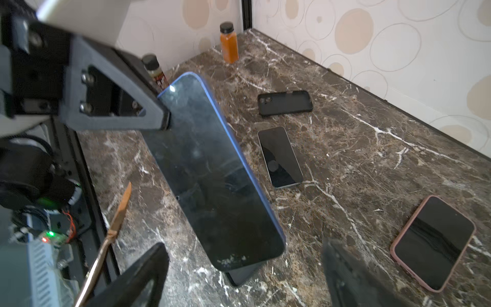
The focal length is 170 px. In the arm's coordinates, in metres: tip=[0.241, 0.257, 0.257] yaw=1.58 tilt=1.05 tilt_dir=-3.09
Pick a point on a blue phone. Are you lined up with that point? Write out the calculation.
Blue phone: at (212, 181)
Spot straight below the gripper: (247, 257)
Error right in the picture ≈ -0.026 m
Error up in the picture ≈ 0.045 m
Picture right, in the arm's axes = (cos(yaw), sin(yaw)) = (cos(1.58), sin(1.58)) = (-0.009, 1.000)
Picture up, in the arm's axes = (-sin(yaw), cos(yaw)) = (-1.000, -0.009)
Move = error right × picture right + error up × picture up = -0.026 × (-0.009, 1.000) + 0.045 × (-1.000, -0.009) = (-0.045, -0.026) m
Goal = tip + move = (0.241, 0.257) + (-0.045, -0.026) = (0.196, 0.231) m
Length of the move = √((-0.045)² + (-0.026)²) = 0.052 m
Lined up (within 0.02 m)? 0.052 ≥ 0.02, so no
